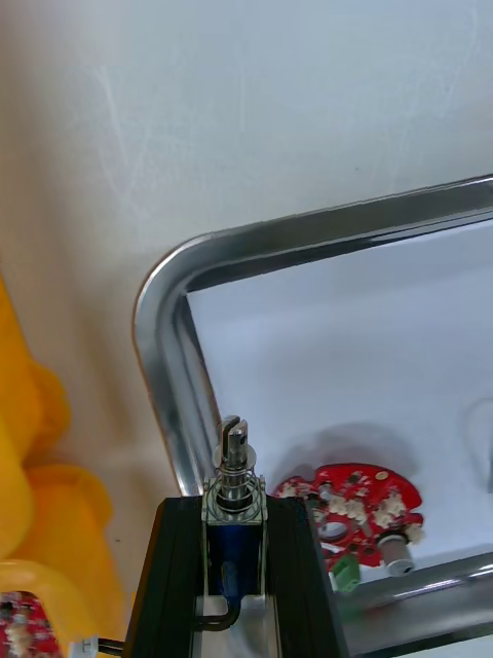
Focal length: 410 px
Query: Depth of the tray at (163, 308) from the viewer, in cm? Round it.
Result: Looks like 16 centimetres.
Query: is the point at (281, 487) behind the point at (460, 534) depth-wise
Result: nope
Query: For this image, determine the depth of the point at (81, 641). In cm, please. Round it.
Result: That's 16 centimetres.
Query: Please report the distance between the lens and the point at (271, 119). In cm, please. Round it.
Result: Maybe 17 centimetres.
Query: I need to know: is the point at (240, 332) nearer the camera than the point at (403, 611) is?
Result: yep
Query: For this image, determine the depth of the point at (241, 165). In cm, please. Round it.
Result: Looks like 17 centimetres.
